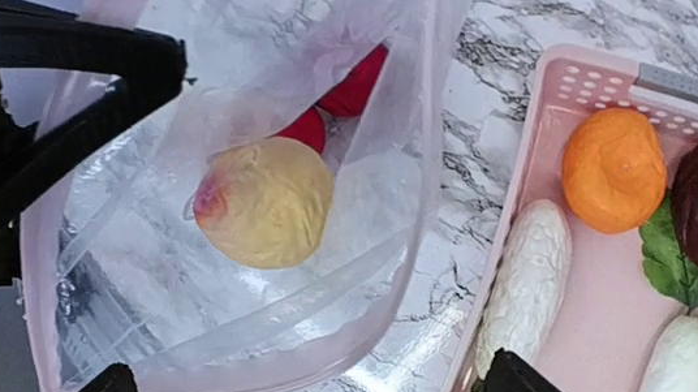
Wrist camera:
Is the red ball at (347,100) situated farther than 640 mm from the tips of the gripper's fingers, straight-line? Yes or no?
No
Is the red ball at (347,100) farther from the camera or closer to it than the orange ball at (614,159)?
Farther
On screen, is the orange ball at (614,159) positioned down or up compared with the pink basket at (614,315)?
Up
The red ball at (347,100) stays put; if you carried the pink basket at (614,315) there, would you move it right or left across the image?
Left
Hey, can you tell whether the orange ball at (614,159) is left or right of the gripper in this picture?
Right
